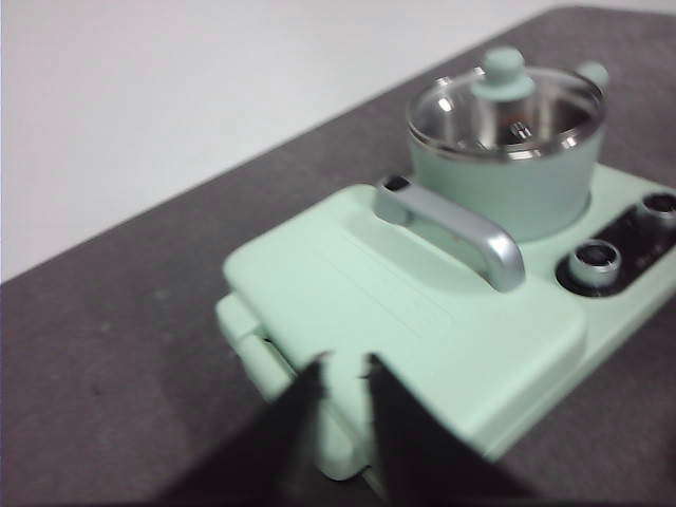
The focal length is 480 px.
in camera coordinates (x right, y down, z forward), what is the position of the lid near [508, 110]? use cm.

(13.0, -11.5, 38.4)

Estimate the silver handle's position minus the fingertip point, component-wise along the camera axes x right, y down, z forward, in cm.

(4.3, -7.1, 24.3)

